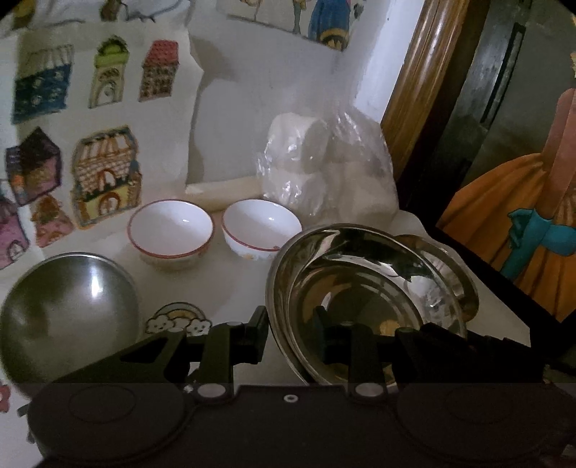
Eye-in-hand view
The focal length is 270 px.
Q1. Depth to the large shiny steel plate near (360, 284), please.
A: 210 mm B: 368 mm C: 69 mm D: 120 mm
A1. A

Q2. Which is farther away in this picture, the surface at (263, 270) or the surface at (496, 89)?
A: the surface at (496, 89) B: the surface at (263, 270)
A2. A

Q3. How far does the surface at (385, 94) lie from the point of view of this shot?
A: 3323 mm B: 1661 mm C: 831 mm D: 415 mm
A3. D

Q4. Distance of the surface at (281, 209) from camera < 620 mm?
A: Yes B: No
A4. A

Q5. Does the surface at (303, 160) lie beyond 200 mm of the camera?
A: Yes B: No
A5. A

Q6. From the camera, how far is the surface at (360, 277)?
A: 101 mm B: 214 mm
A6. B

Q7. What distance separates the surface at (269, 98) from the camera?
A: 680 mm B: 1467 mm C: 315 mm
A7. C

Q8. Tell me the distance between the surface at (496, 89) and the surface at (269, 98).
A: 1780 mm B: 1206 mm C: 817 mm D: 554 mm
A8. D

